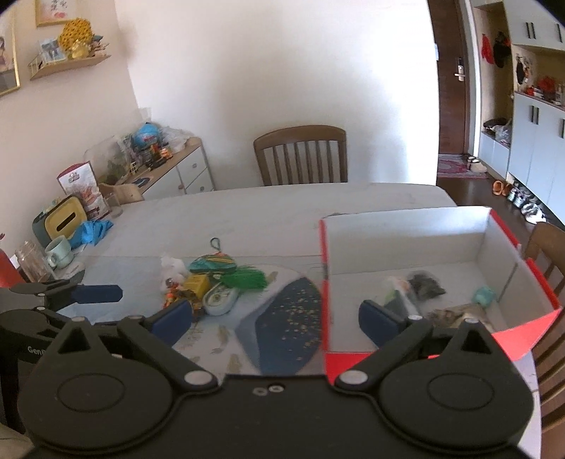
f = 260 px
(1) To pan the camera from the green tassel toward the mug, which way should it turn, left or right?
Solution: left
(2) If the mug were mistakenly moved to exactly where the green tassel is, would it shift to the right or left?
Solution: right
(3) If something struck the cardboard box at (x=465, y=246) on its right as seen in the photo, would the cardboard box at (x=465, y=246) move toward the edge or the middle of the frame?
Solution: the middle
